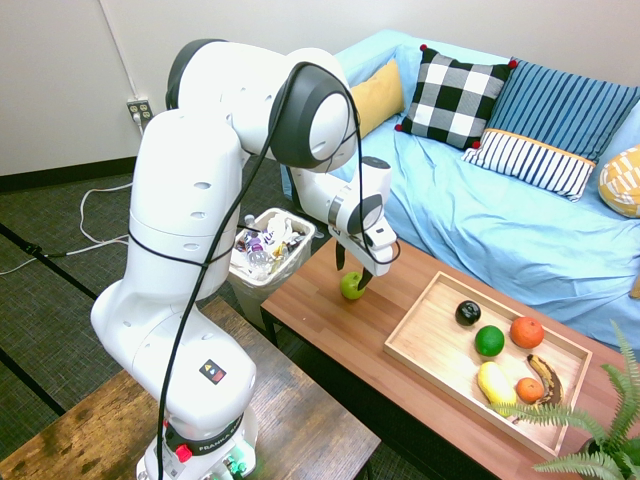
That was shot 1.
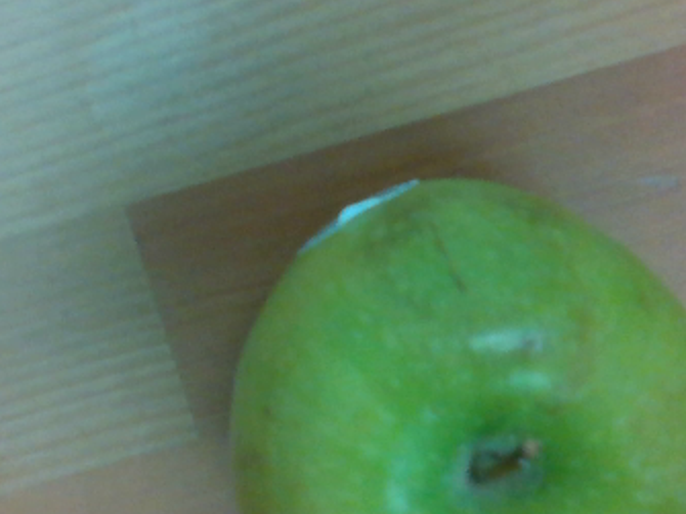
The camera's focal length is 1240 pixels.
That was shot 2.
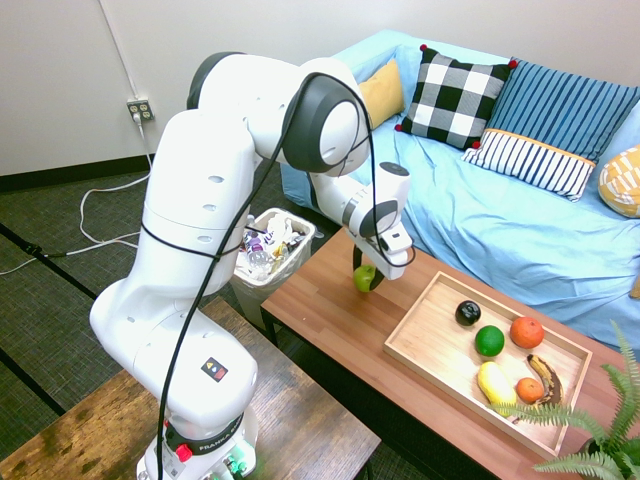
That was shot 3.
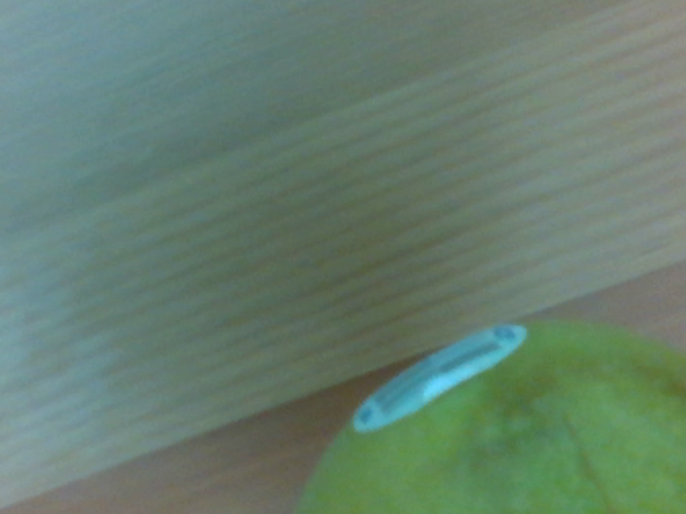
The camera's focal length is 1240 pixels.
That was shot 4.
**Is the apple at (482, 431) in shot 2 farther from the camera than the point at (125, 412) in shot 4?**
no

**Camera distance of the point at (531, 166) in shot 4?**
188 mm

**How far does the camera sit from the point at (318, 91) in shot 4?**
183 mm

